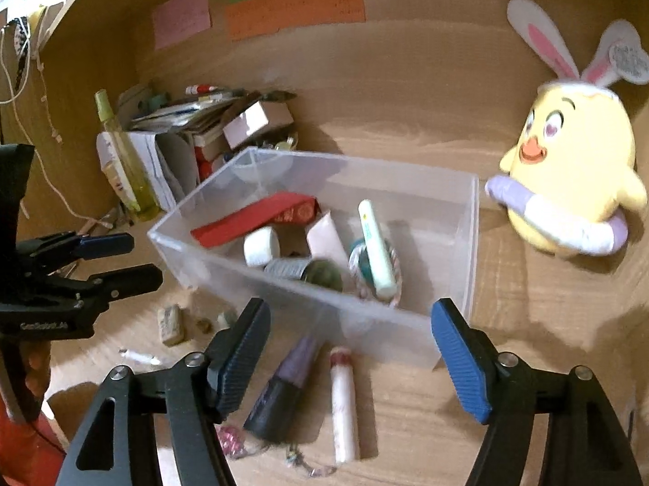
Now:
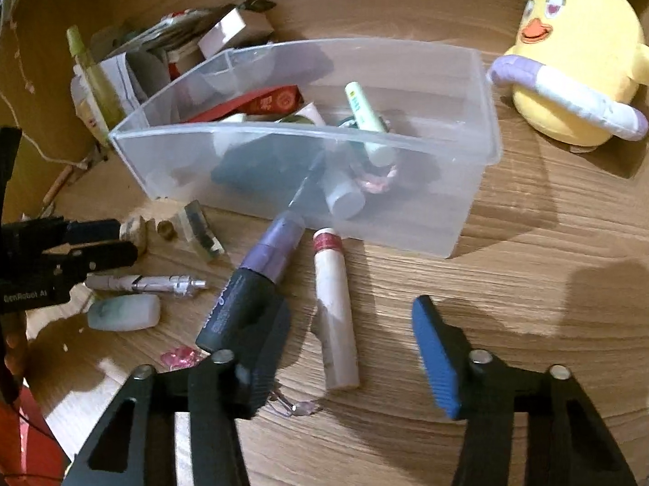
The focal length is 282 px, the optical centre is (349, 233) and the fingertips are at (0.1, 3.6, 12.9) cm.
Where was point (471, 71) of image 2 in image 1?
[467, 197]
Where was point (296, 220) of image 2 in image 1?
[316, 338]
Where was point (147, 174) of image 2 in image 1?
[181, 267]
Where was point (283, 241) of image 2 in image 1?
[307, 357]
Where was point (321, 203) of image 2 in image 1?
[336, 323]
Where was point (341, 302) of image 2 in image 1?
[349, 404]
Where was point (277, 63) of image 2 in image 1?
[298, 170]
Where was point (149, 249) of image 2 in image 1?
[187, 337]
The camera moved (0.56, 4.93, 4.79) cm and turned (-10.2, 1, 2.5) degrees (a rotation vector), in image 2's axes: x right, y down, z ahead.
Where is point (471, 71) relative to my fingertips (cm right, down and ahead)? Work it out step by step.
Match in image 1: (467, 197)
Lens distortion: too large to triangulate
Depth ≈ 18.8 cm
Right of the camera ≈ 10.0 cm
Down from the camera ≈ -13.3 cm
Offset = (right, down, depth) − fingertips = (10.0, -13.3, 18.8) − (0.1, 3.6, 12.9) = (9.9, -16.9, 5.9) cm
If I closed now, would that point be between the fingertips? no
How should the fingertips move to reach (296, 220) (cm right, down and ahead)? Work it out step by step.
Match in image 1: (316, 338)
Lens distortion: too large to triangulate
Depth ≈ 16.3 cm
Right of the camera = (x − centre x) × depth / focal length = (296 − 349) × 16.3 / 282 = -3.1 cm
Down from the camera = (y − centre y) × depth / focal length = (220 − 233) × 16.3 / 282 = -0.8 cm
Offset = (right, down, depth) − fingertips = (-3.1, -0.8, 16.3) − (0.1, 3.6, 12.9) = (-3.2, -4.4, 3.4) cm
If I closed now, would that point be between the fingertips? no
